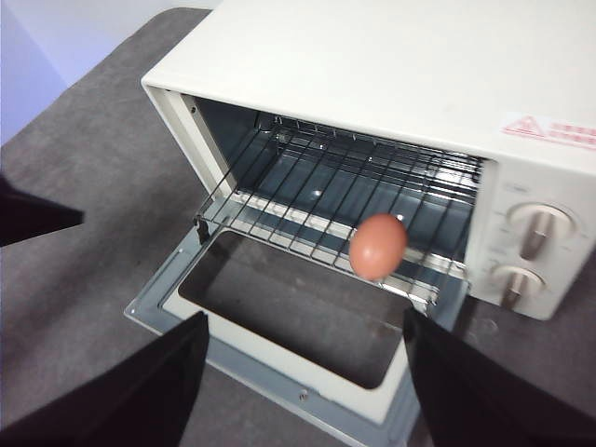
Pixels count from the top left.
The cream toaster oven — how much sideways and how much up or down to line up? A rough figure will do.
Jog 5 centimetres right and 7 centimetres up.
left or right for the reddish-brown egg
Right for the reddish-brown egg.
Robot self-check: advance 30 centimetres in gripper direction; still short of the cream toaster oven?
no
Distance the end effector must still advance to draw level with the reddish-brown egg? A rough figure will do.
21 centimetres in the pointing direction.
